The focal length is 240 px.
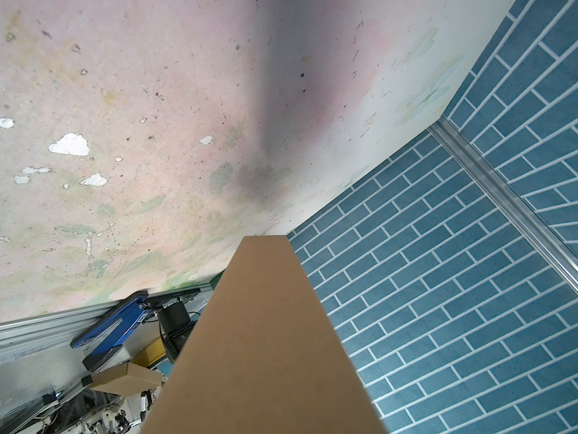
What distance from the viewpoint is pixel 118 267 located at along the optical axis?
0.288 metres

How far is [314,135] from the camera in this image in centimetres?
34.1

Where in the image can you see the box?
[265, 338]

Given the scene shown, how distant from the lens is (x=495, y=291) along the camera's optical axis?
26.45 inches

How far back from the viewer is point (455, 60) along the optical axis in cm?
44.2

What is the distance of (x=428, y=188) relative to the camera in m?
0.741

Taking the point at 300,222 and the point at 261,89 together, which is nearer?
the point at 261,89

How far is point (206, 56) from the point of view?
0.160 metres

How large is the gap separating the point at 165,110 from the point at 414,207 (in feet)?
2.363

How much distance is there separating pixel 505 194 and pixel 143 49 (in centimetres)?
81.4

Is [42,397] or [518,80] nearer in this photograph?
[518,80]

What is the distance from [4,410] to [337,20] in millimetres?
946

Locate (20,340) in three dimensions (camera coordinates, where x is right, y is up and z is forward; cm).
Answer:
(-36.5, -15.5, 27.3)

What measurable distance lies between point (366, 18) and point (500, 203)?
65.7cm

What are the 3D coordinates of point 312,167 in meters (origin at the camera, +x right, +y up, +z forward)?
(0.036, 0.076, 0.432)

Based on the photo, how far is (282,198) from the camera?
1.515 feet

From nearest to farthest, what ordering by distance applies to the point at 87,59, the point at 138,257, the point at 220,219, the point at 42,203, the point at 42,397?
1. the point at 87,59
2. the point at 42,203
3. the point at 138,257
4. the point at 220,219
5. the point at 42,397

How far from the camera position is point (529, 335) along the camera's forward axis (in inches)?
25.42
